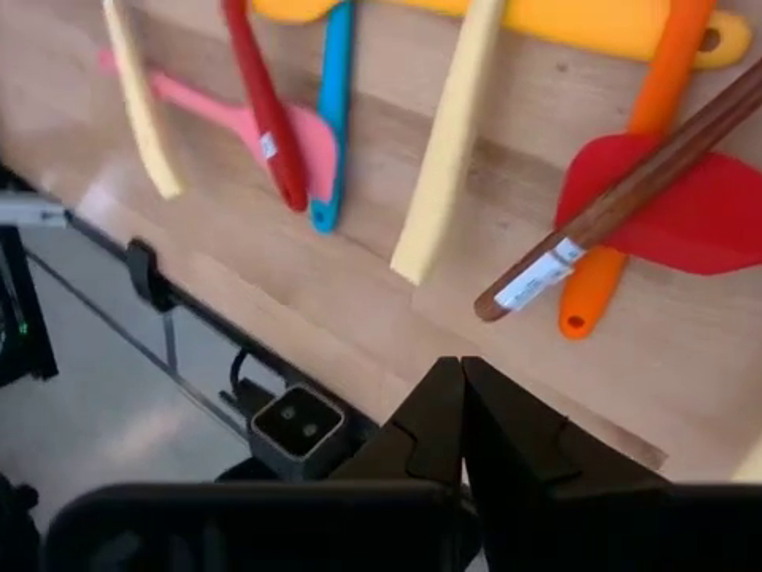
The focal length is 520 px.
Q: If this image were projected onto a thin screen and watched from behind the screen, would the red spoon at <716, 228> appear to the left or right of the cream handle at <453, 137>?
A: Left
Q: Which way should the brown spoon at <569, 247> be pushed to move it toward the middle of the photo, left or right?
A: Left
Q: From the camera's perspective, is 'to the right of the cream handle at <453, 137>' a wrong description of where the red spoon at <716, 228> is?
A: No
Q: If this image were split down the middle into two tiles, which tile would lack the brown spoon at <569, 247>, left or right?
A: Left
